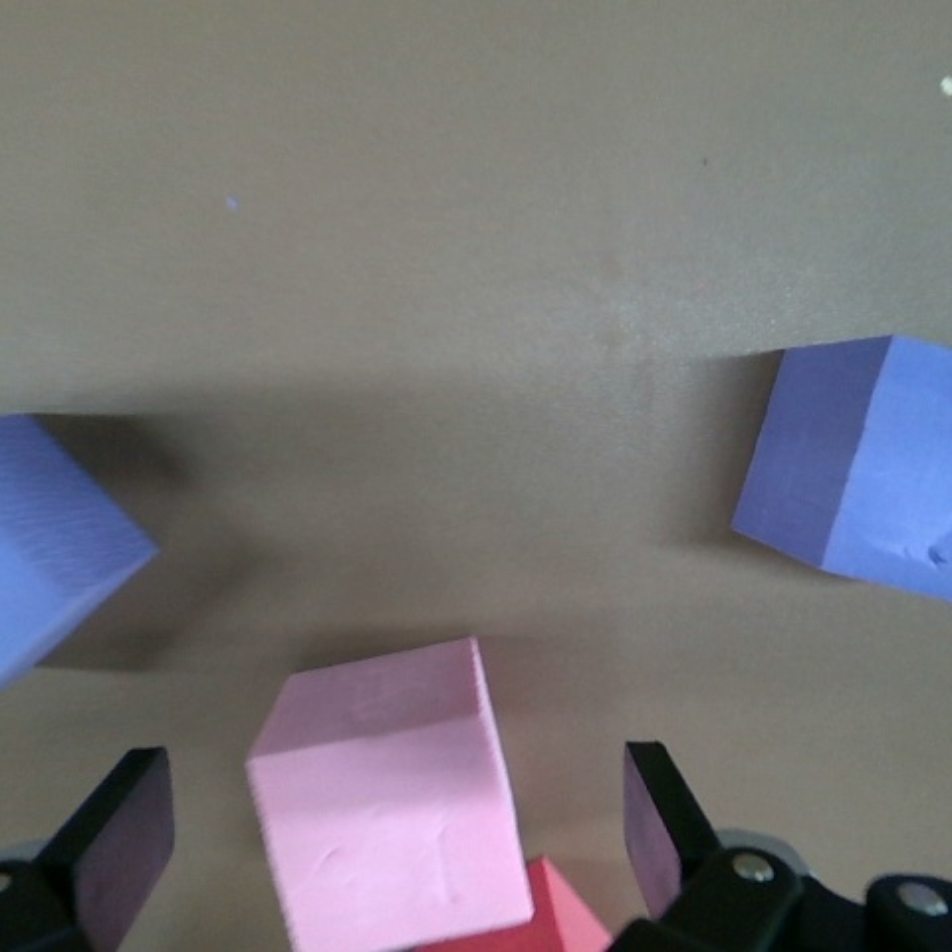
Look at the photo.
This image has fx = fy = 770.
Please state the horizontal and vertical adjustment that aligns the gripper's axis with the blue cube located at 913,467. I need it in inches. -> right 4.9 inches, then up 2.4 inches
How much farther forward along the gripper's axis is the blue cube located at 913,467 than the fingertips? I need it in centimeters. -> 2.8 centimeters
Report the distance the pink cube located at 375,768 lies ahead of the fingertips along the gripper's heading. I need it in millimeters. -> 28 millimeters
